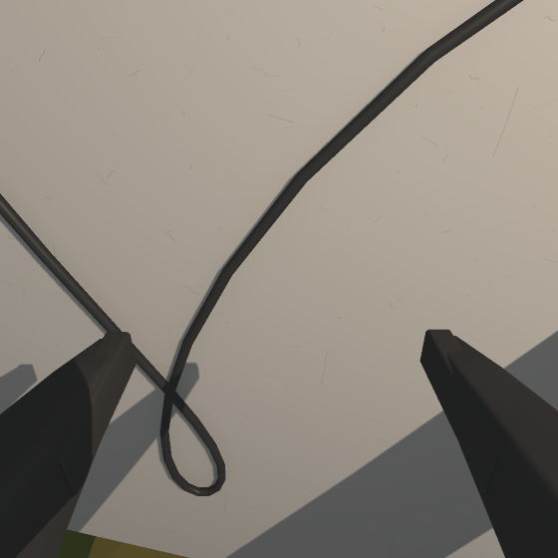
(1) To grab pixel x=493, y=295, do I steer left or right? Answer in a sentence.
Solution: Horizontally, pixel x=493, y=295 is offset from the gripper to the right.
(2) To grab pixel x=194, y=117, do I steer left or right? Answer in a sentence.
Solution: Horizontally, pixel x=194, y=117 is offset from the gripper to the left.
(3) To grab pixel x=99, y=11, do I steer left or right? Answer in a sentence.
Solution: Horizontally, pixel x=99, y=11 is offset from the gripper to the left.
